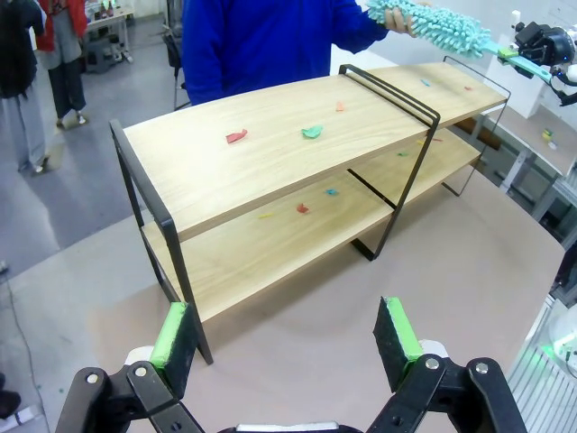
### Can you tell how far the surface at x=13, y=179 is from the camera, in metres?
1.813 m.

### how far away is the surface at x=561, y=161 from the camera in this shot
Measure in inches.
53.5 in.

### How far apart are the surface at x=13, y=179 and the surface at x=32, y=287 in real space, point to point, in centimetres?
108.9 cm.

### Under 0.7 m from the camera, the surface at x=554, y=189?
Nope.

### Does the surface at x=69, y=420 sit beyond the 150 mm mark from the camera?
Nope.

